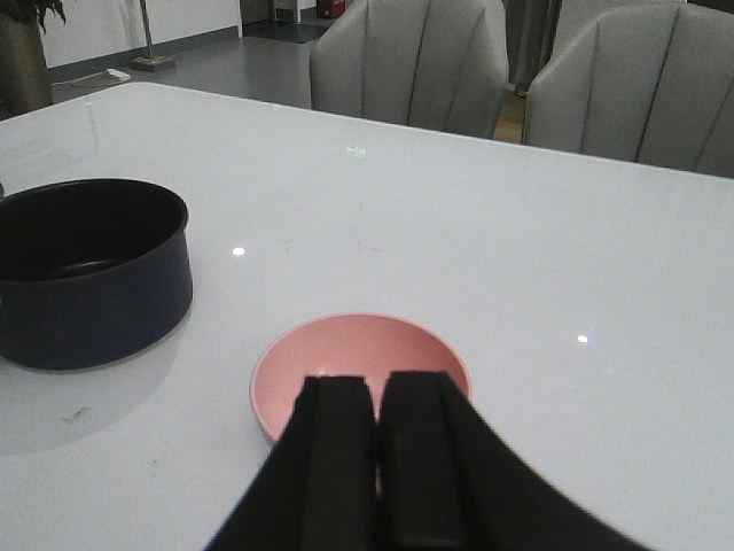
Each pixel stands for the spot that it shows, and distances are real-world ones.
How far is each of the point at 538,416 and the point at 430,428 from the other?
0.337 meters

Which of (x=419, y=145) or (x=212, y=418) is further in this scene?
(x=419, y=145)

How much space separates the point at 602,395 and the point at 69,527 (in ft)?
1.183

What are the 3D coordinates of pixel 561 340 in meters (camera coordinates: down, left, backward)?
(0.065, -0.165, -0.473)

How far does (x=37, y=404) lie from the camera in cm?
39.8

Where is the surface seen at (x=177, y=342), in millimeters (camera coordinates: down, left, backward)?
(65, 150, -456)

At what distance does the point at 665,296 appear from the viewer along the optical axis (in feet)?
1.744

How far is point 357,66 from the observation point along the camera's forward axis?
137.5 centimetres

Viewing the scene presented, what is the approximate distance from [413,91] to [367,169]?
0.694 meters

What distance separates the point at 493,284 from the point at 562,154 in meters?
0.388

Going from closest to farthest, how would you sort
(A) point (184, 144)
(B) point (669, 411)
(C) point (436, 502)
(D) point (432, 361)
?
(C) point (436, 502), (D) point (432, 361), (B) point (669, 411), (A) point (184, 144)

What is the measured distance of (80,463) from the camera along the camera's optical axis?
0.358 meters

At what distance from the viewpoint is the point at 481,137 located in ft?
4.117

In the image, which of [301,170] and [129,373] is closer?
[129,373]

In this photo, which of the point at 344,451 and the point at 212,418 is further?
the point at 212,418

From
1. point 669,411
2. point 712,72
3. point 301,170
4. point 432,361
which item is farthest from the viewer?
point 712,72

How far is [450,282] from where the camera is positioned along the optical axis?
1.781ft

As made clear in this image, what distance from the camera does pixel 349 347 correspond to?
1.316 ft

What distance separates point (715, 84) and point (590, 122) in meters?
0.228

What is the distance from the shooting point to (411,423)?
9.5 centimetres

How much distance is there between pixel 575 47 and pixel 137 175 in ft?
2.922

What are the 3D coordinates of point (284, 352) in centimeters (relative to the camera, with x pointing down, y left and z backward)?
(6.1, 5.2, -37.8)

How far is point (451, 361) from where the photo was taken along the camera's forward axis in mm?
376
